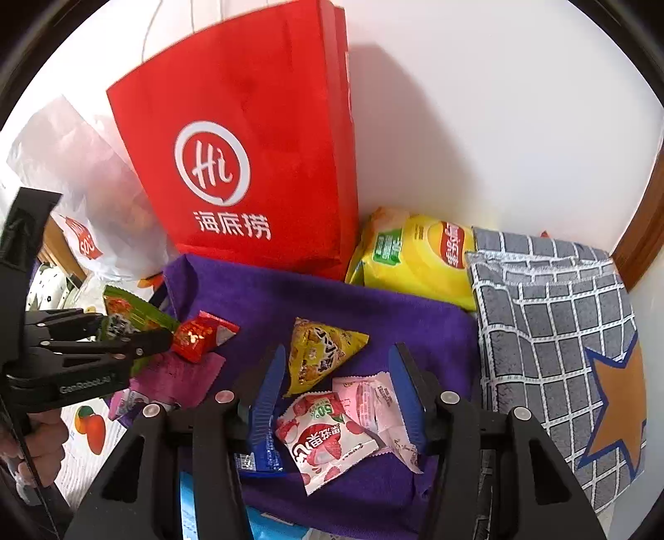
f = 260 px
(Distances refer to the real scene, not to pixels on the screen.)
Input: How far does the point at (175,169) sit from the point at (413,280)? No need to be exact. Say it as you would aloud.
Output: Two hundred fifty-five millimetres.
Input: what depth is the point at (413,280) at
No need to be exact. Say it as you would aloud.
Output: Two hundred forty-two millimetres.
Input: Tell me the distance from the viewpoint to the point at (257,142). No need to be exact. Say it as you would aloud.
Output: One hundred fifty-six millimetres.
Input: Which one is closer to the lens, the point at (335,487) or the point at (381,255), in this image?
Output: The point at (335,487).
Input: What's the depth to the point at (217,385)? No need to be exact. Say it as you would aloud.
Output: Two hundred ten millimetres.
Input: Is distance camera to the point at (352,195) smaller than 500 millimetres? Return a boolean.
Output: True
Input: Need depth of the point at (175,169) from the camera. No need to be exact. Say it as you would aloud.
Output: One hundred eighty-eight millimetres.
